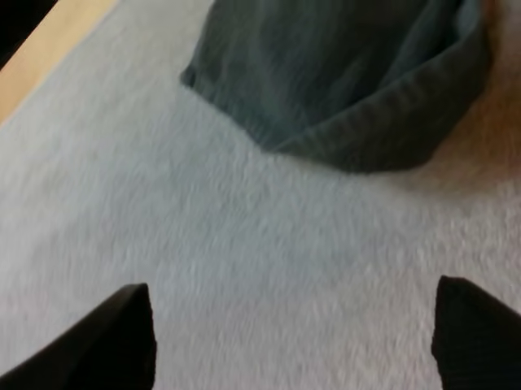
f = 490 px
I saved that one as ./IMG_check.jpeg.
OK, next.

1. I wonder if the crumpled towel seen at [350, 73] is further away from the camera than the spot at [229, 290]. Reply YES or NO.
NO
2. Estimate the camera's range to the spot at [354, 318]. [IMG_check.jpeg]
~0.256 metres
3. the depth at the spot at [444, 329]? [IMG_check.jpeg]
~0.104 metres
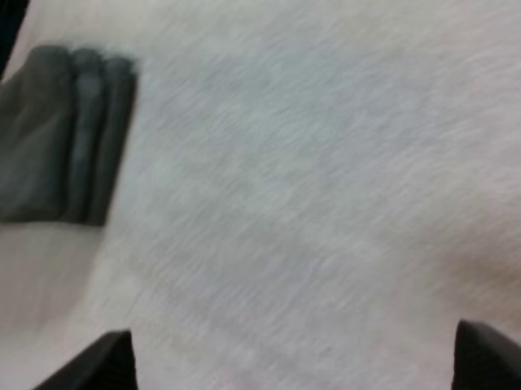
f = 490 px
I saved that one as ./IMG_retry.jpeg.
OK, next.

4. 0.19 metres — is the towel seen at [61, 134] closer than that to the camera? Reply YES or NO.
NO
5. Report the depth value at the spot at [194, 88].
~0.429 metres
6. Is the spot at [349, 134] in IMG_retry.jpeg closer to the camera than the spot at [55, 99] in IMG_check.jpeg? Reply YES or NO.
YES
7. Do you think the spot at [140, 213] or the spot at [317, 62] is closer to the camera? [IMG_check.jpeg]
the spot at [317, 62]
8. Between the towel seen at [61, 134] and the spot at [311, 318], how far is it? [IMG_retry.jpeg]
~0.267 metres
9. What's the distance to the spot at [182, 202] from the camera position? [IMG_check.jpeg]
~0.341 metres
